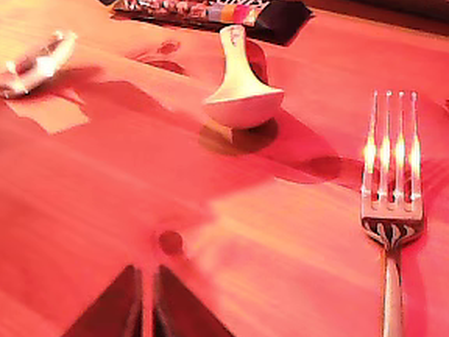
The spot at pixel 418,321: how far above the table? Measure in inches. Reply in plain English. It's 0.0 inches up.
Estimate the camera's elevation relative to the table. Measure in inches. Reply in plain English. The camera is at 9.4 inches.
